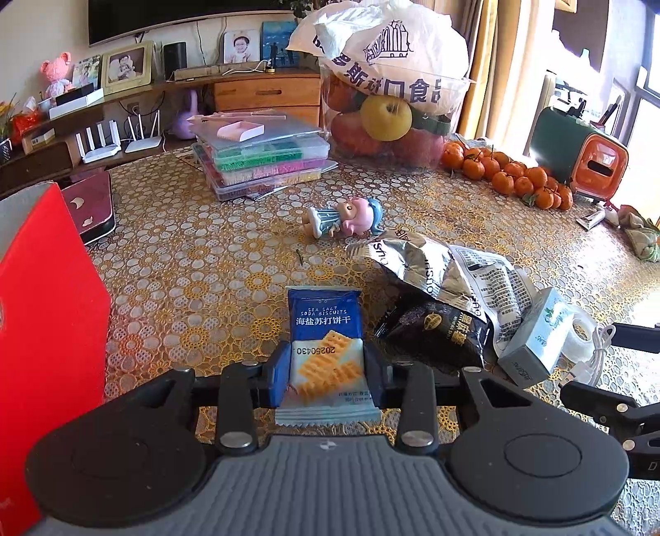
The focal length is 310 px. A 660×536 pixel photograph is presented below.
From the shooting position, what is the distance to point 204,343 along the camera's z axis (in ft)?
0.611

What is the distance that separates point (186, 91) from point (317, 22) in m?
1.352

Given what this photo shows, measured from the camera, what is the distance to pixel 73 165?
1134 millimetres

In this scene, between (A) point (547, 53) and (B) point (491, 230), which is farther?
(A) point (547, 53)

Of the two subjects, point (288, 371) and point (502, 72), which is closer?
point (288, 371)

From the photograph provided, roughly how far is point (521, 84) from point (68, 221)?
1704 mm

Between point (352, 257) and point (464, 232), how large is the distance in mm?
136

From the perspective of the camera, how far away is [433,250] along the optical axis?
189mm

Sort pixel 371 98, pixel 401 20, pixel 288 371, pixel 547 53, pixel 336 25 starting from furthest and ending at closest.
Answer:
pixel 547 53 → pixel 371 98 → pixel 401 20 → pixel 336 25 → pixel 288 371

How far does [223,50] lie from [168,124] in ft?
1.651

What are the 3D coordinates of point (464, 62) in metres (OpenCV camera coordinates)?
(0.177, -0.272, 0.299)

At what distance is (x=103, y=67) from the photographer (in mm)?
1060

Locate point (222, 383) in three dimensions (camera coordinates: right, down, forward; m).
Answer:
(-0.030, 0.032, 0.081)

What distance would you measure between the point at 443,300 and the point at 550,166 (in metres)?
0.473

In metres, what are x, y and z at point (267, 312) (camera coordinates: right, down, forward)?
(-0.041, 0.027, 0.209)

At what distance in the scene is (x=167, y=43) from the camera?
113.2 cm

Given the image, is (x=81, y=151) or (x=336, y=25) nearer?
(x=336, y=25)

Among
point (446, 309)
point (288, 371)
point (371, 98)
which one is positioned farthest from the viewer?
point (371, 98)

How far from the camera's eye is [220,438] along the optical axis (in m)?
0.058

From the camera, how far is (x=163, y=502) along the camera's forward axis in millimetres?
37

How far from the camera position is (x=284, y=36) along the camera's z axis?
4.174 ft

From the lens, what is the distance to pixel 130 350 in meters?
0.173

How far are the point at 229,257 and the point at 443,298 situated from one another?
0.169 m
